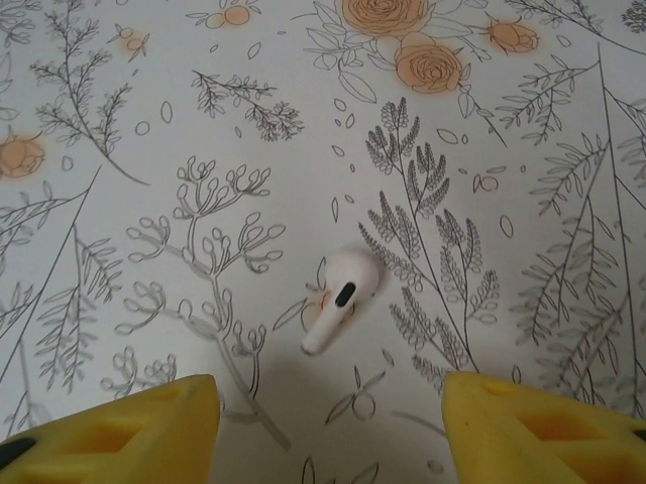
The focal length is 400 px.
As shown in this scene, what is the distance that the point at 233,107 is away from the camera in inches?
6.08

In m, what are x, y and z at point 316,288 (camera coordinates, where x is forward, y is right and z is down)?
(0.124, -0.003, 0.015)

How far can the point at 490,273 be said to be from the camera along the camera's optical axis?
0.12 m

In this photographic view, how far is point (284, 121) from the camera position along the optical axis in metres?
0.15

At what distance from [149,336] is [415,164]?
10.5 cm

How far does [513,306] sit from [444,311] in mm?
21

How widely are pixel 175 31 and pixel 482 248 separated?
0.16 m

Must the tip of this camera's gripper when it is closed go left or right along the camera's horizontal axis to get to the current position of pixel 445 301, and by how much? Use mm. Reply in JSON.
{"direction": "right", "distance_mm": 35}

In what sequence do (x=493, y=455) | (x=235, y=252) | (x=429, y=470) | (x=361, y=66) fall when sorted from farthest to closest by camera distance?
(x=361, y=66) > (x=235, y=252) > (x=429, y=470) > (x=493, y=455)

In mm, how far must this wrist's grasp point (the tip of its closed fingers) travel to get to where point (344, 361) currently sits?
22

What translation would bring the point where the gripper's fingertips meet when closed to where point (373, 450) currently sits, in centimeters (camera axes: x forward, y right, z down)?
(1.2, 1.2, 2.1)

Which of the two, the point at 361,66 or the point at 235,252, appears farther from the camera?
the point at 361,66

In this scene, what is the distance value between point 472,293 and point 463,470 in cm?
5.3

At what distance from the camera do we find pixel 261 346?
0.12 meters

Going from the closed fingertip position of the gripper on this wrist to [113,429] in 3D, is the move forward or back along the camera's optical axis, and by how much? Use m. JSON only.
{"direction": "back", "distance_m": 0.022}

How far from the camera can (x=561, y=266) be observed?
0.12 metres

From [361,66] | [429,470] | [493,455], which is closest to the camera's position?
[493,455]

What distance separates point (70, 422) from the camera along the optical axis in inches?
2.72

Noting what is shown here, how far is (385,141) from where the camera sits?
145 mm

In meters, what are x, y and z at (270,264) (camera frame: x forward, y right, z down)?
(0.128, -0.018, 0.007)

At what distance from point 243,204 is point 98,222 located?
0.05 m

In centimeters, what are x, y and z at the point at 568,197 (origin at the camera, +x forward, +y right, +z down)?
(13.3, 8.2, -1.5)

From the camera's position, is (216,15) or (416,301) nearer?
(416,301)

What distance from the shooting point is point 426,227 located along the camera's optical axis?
0.13 m

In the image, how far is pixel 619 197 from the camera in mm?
132

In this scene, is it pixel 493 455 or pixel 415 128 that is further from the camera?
pixel 415 128

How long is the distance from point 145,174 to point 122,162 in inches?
0.45
